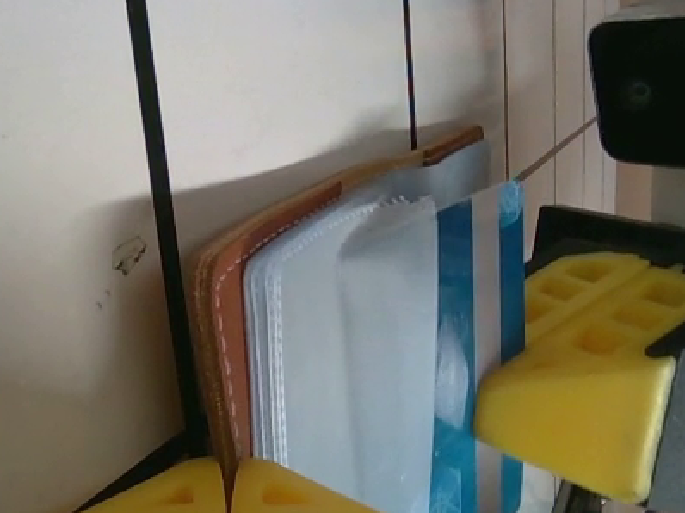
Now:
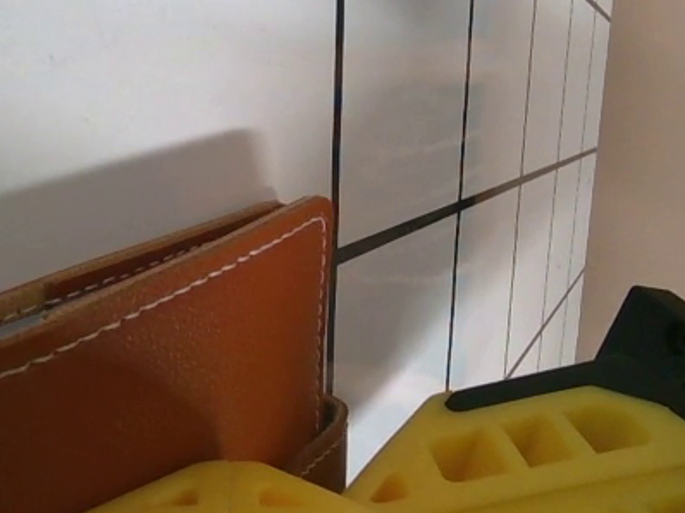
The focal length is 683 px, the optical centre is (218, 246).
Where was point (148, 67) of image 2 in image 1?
[292, 137]
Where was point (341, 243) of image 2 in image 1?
hidden
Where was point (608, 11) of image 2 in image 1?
out of view
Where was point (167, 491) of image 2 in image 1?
on the gripper
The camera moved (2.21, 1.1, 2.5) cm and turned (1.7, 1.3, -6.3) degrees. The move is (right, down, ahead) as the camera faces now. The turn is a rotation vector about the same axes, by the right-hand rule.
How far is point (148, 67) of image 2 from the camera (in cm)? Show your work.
Same point in image 1: (292, 137)
Lens distortion: small
With the camera's turn undone = (292, 137) rotated by (-1.7, -1.3, 6.3) degrees = (286, 166)
Disparity in x = 286 − 148 = 138 px
Pixels from centre = 286 − 218 = 68 px
Depth = (focal length × move right − pixels from centre × move ahead) / disparity = (683 × 2.21 − 68 × 2.5) / 138 = (1509.43 − 170) / 138 = 1339.43 / 138 = 9.7 cm
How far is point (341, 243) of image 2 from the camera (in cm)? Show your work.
Same point in image 1: hidden, so can't triangulate
Depth ≈ 15.8 cm
